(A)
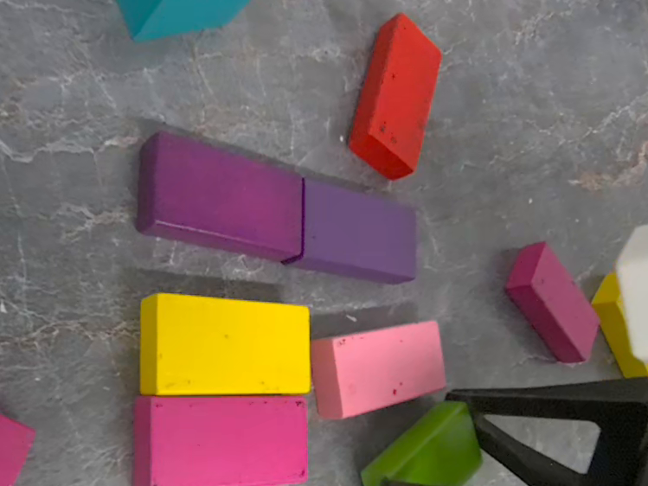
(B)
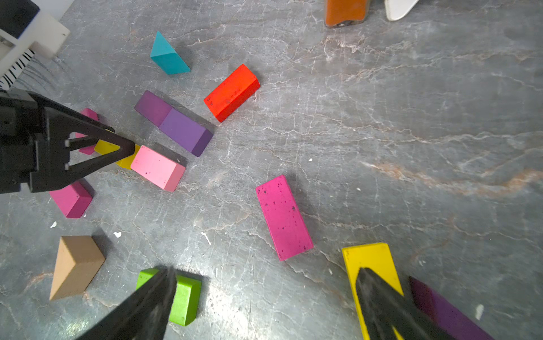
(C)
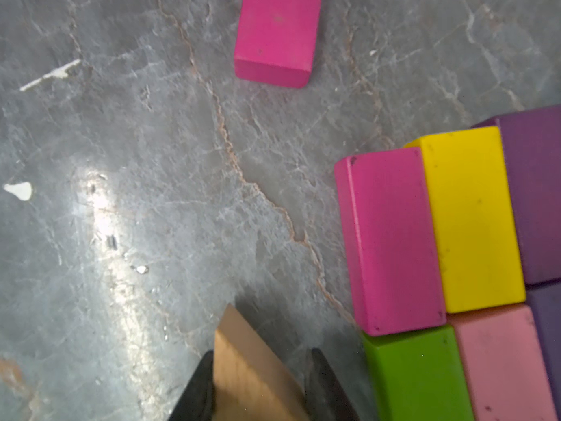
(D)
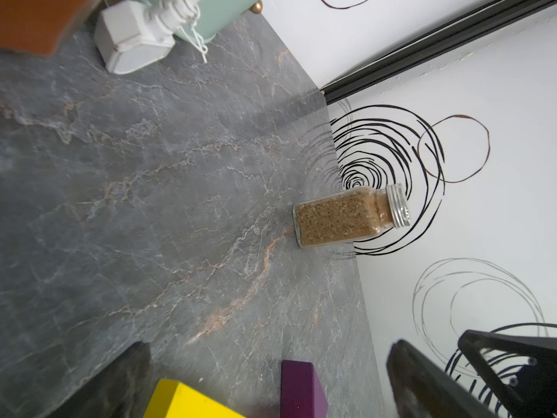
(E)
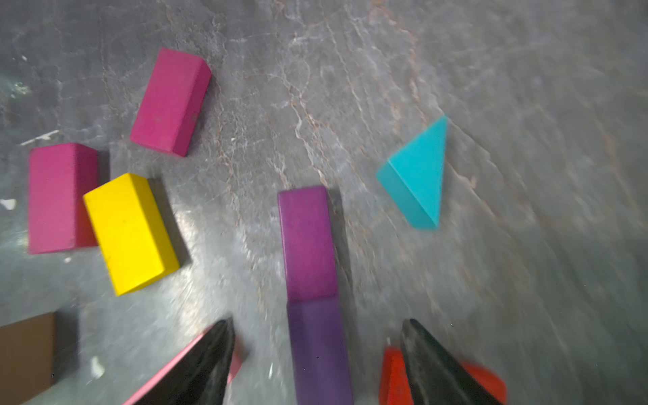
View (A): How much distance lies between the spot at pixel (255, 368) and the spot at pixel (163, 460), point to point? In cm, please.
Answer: Somewhere around 4.3 centimeters.
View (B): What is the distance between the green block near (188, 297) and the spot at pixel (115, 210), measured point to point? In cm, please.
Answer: Around 14.4 centimeters.
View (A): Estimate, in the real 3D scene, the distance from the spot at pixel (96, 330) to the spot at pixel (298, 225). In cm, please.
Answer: I'd say 8.1 centimeters.
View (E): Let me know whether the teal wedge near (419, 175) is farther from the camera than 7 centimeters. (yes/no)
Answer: yes
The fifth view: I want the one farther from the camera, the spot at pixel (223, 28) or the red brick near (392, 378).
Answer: I'd go with the spot at pixel (223, 28).
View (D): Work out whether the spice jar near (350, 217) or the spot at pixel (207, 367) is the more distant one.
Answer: The spice jar near (350, 217) sits farther back.
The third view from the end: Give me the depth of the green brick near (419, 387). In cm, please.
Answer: About 9.9 centimeters from the camera.
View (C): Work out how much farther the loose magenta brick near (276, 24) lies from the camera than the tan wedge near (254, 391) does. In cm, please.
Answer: The loose magenta brick near (276, 24) sits 2.2 centimeters further back.
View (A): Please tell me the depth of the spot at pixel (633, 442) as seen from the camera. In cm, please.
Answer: Its depth is about 22.9 centimeters.
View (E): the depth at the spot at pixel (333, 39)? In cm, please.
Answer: Its depth is about 16.0 centimeters.
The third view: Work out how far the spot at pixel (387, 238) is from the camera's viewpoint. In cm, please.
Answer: Looks like 10.0 centimeters.
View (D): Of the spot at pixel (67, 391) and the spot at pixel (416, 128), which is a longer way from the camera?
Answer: The spot at pixel (416, 128) is the farther one.
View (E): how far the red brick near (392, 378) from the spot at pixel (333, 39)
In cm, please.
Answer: Roughly 20.1 centimeters in a straight line.
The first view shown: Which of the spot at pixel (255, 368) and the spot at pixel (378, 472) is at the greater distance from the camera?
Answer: Farther: the spot at pixel (378, 472)
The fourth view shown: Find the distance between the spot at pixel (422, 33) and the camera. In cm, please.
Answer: I'd estimate 52.0 centimeters.
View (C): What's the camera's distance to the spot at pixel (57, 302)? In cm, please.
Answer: Estimated at 10.0 centimeters.
